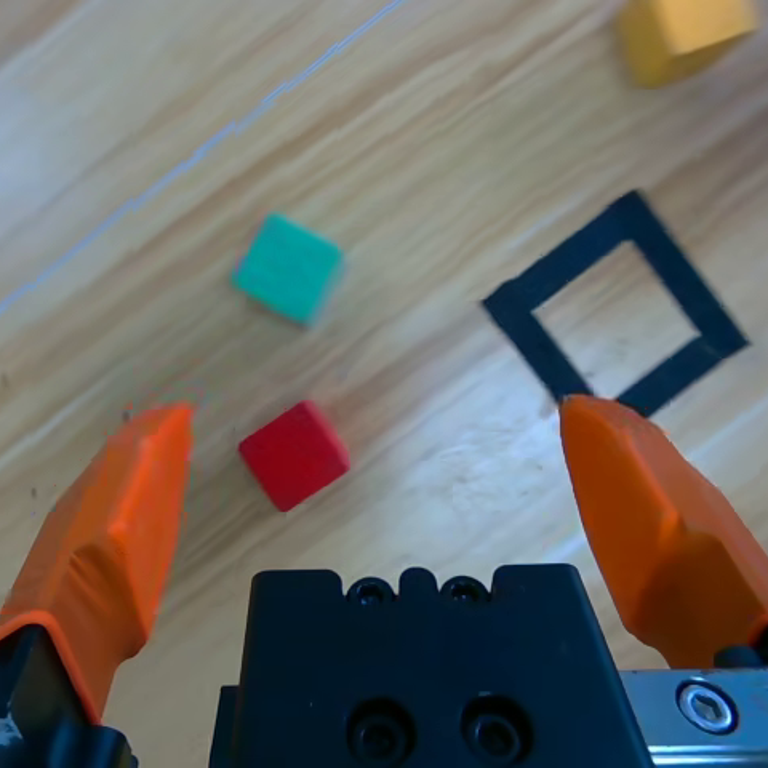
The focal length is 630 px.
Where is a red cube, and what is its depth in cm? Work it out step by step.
Position in the image: (292, 455)
Edge pixels: (258, 481), (333, 429)
Apparent size = √((333 - 258)² + (481 - 429)²) = 91 px
Actual size ≈ 4.3 cm
Depth = focal length × actual size / apparent size = 630 × 4.3 / 91 = 29.8 cm
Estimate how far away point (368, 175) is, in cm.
33.4
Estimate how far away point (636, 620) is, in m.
0.108
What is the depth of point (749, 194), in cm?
32.6
